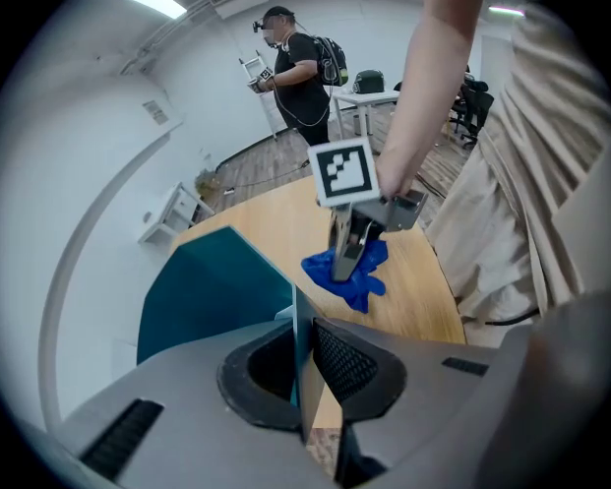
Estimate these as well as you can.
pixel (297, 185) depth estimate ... 63 centimeters
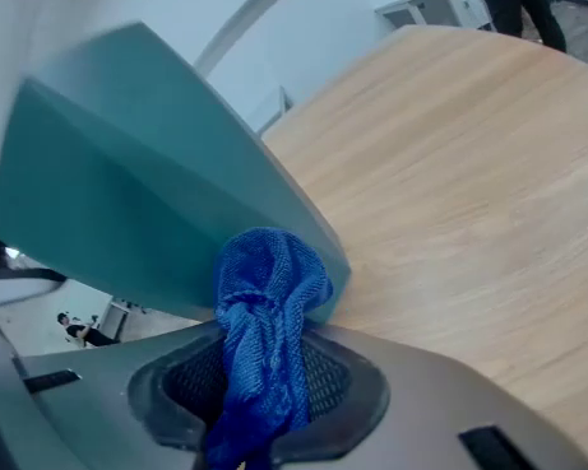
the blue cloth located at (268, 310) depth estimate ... 9 centimeters
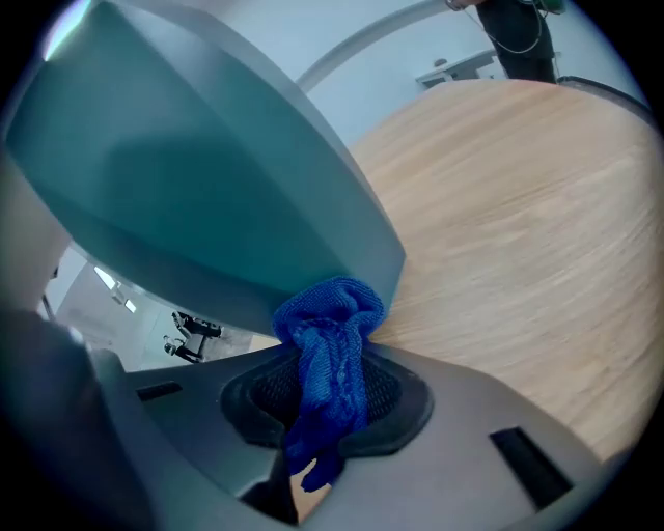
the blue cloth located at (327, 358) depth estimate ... 7 centimeters
